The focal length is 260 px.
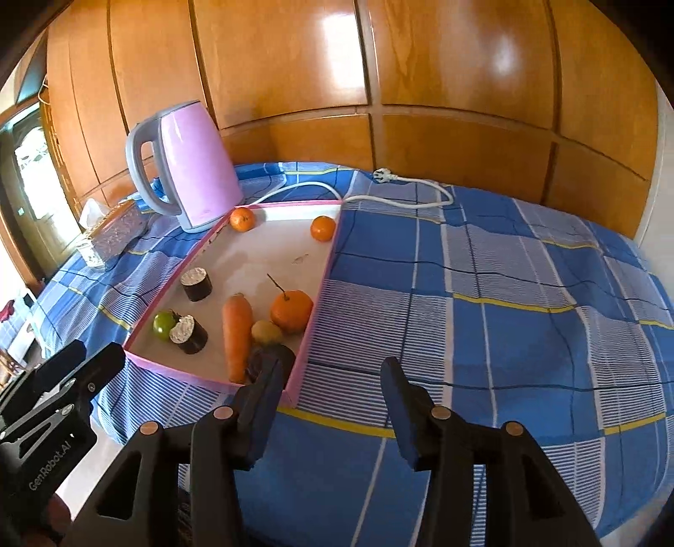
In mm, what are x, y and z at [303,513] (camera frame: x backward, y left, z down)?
(-123, 18, 146)

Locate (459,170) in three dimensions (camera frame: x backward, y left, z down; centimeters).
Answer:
(-44.0, -26.3, -25.1)

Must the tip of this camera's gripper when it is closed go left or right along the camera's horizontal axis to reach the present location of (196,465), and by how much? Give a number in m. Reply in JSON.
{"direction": "left", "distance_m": 0.037}

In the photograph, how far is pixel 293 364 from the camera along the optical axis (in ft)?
0.62

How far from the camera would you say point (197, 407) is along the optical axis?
0.604 ft

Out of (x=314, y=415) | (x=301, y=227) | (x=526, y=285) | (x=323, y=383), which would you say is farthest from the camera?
(x=301, y=227)

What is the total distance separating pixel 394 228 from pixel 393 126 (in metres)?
0.25

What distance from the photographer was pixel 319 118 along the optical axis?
44.5 centimetres

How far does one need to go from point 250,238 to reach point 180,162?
0.631ft

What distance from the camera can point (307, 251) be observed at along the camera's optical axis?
32.9cm

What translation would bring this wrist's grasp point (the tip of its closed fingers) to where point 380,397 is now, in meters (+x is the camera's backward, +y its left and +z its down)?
(-0.053, -0.036, 0.043)

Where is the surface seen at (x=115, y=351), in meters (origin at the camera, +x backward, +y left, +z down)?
(-0.114, 0.131, 0.036)

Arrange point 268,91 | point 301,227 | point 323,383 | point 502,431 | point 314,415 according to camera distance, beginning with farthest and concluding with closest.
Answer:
1. point 268,91
2. point 301,227
3. point 323,383
4. point 314,415
5. point 502,431

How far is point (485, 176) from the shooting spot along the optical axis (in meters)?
0.43

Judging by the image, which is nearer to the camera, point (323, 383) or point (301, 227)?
point (323, 383)

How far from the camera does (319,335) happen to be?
9.24 inches

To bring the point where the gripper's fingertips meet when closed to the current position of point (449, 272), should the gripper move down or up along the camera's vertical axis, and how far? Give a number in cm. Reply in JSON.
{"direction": "up", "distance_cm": 6.0}

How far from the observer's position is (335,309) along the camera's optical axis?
0.26 m

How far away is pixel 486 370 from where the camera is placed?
18.4 cm

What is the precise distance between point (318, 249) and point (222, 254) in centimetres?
14.2

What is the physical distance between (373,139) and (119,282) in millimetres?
571

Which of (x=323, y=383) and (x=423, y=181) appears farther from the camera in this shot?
(x=423, y=181)

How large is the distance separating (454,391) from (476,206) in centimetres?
34.4

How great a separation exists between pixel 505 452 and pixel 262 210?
1.388 ft

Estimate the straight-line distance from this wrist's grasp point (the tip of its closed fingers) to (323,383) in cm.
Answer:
7.7

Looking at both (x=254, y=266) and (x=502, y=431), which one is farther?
(x=254, y=266)

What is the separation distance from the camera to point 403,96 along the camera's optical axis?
36.9 centimetres
